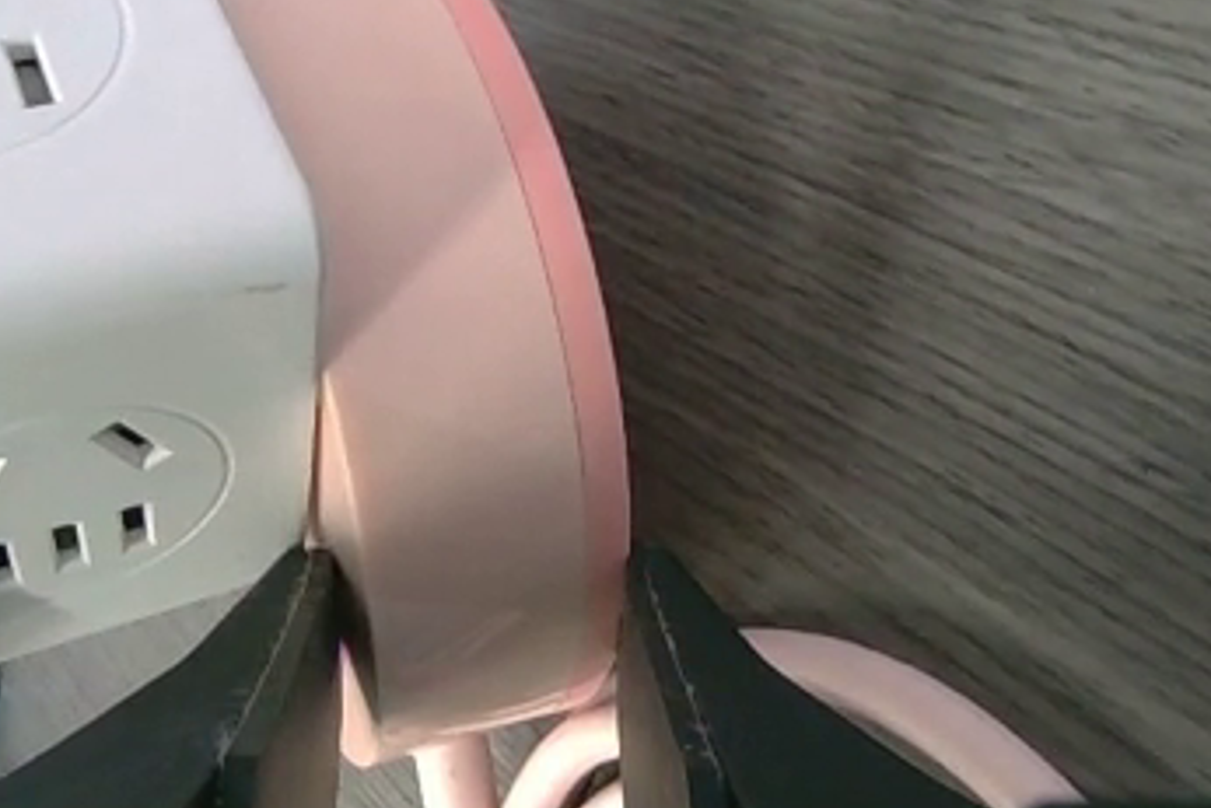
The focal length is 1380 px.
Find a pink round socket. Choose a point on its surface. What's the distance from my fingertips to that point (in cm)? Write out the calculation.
Where the fingertips would meet: pixel (490, 577), depth ≈ 14.9 cm
Pink round socket: pixel (467, 421), depth ≈ 12.4 cm
Ahead = object depth − fingertip depth = 12.4 − 14.9 = -2.5 cm
Right of the fingertips ≈ -0.2 cm
Down from the fingertips ≈ -1.7 cm
Total distance = √(ahead² + right² + down²) = √((-2.5)² + (-0.2)² + (-1.7)²) = 3.0 cm
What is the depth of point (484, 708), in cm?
14.3
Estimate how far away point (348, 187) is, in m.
0.122
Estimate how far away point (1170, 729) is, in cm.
12.8
